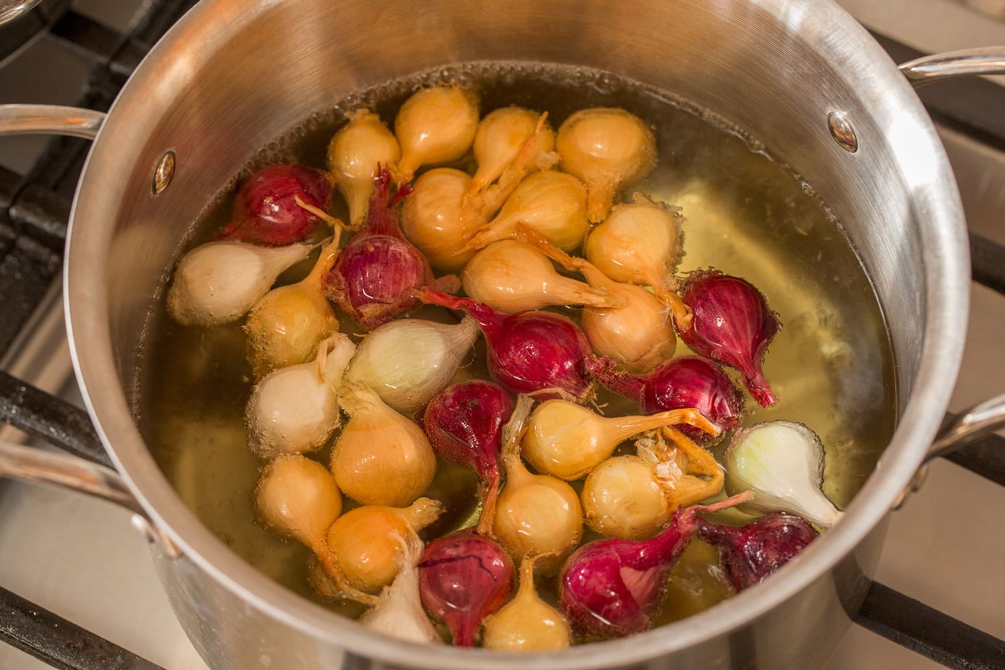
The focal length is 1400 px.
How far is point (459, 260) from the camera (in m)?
0.398
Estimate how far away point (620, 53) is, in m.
0.425
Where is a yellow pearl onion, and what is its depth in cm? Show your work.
Pixel: (589, 436)
Edge pixels: (522, 446), (713, 424)
Apparent size = sqrt((713 - 522)^2 + (446 - 424)^2) = 192 px
Actual size: about 4.9 cm
Distance = focal length * actual size / apparent size = 1400 * 4.9 / 192 = 35.7 cm
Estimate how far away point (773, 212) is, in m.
0.416
